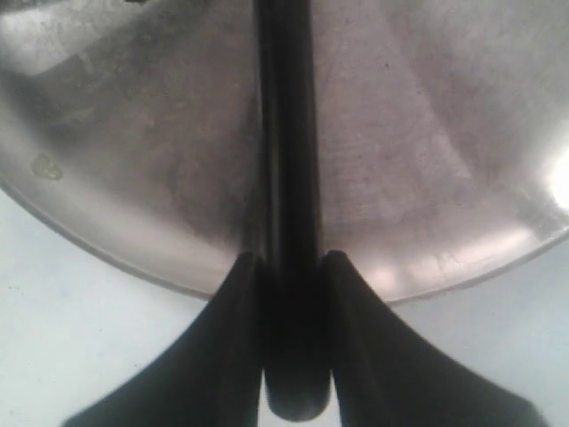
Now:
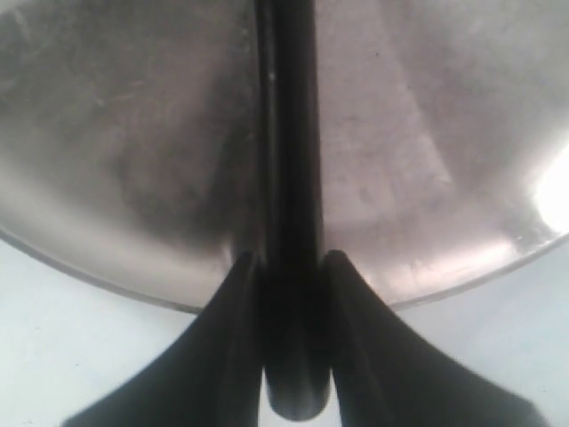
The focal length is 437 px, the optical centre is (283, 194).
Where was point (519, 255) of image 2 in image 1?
[541, 242]
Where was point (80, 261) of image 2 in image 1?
[139, 260]
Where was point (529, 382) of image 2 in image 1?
[566, 371]
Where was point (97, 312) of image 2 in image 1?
[153, 309]
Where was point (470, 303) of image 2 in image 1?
[498, 292]
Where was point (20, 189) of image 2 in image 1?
[90, 199]
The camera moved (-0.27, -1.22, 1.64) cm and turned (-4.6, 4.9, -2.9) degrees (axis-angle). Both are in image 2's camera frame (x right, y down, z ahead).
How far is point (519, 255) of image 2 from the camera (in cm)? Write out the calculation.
Match in image 1: (541, 242)
Lens distortion: small
With the camera's turn undone = (541, 242) rotated by (4.6, -4.9, 2.9) degrees = (490, 217)
Parallax in y = 217 - 255 = -38 px
Pixels from centre = 217 - 194 = 23 px
Depth = (focal length * move down - pixels from centre * move ahead) / parallax = (437 * (-1.22) - 23 * 1.64) / (-38) = (-533.14 - 37.72) / (-38) = -570.86 / (-38) = 15.0 cm
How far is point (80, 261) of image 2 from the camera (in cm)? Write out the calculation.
Match in image 1: (139, 260)
Lens distortion: small
With the camera's turn undone = (139, 260) rotated by (4.6, -4.9, 2.9) degrees = (95, 218)
Parallax in y = 218 - 261 = -43 px
Pixels from centre = 218 - 194 = 24 px
Depth = (focal length * move down - pixels from centre * move ahead) / parallax = (437 * (-1.22) - 24 * 1.64) / (-43) = (-533.14 - 39.36) / (-43) = -572.5 / (-43) = 13.3 cm
